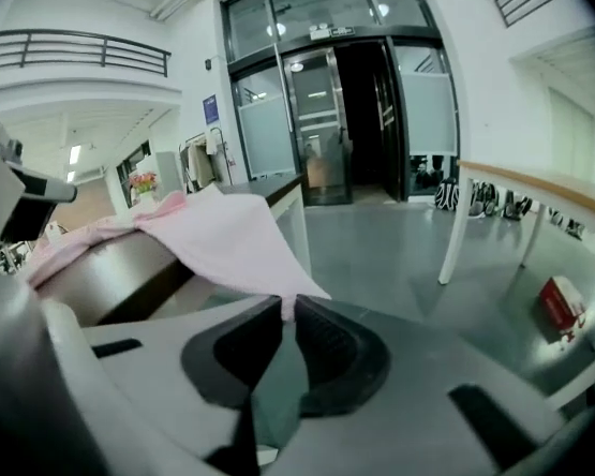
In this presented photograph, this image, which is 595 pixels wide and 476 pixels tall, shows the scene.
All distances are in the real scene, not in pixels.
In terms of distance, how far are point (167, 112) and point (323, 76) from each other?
305.4 cm

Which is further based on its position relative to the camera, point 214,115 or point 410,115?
point 214,115

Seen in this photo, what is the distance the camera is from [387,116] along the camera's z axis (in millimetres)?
1946

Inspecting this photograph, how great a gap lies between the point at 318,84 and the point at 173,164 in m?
3.105

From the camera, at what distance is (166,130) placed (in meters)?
2.294

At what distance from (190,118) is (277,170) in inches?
75.82

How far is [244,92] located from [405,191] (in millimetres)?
3074

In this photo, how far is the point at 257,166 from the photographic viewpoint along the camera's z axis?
2633 millimetres

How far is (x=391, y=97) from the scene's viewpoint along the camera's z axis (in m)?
1.586

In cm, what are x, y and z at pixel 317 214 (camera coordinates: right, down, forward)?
(29.4, -32.8, 229.1)

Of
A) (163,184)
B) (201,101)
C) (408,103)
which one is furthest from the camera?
(163,184)

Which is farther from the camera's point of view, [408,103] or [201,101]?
[201,101]

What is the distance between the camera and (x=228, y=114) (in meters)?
2.003

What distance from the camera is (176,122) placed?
7.124 feet

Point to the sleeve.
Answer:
[227,239]

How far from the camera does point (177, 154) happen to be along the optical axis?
251.4cm

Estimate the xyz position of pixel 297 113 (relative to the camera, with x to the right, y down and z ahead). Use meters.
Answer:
(0.018, -1.860, 2.000)

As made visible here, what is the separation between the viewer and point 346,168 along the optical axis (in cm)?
223.1
